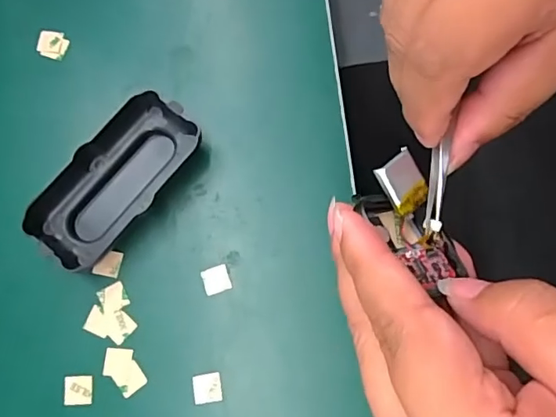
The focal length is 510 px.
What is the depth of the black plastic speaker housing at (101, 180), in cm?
31.2
